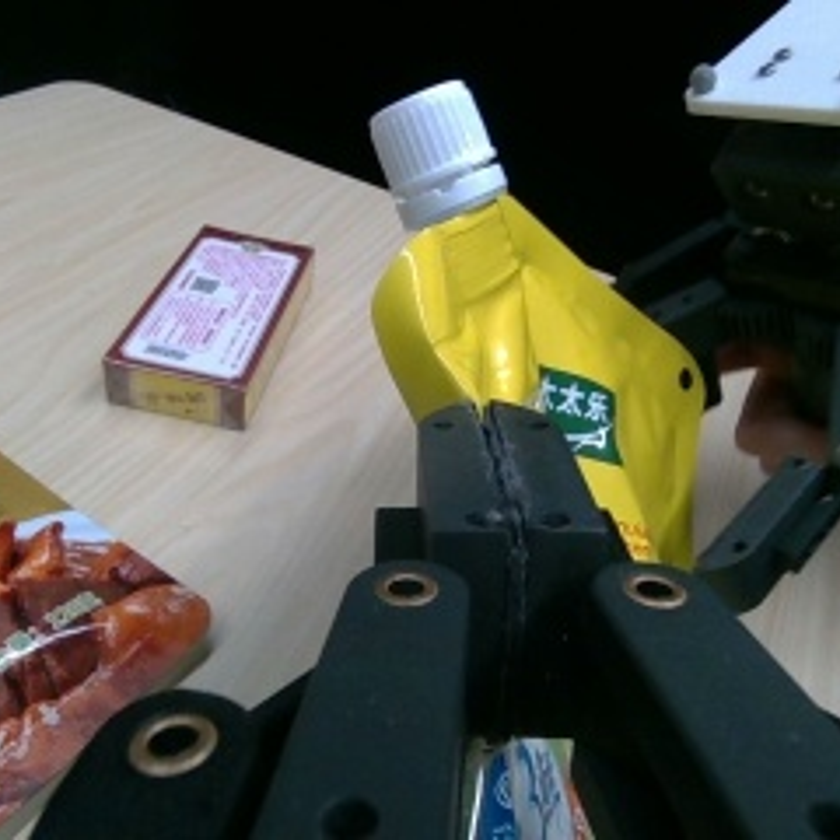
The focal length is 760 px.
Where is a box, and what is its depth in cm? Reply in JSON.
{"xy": [190, 358], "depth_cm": 31.0}
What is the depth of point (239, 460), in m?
0.304
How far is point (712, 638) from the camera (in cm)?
6.4
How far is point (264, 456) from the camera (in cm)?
30.7
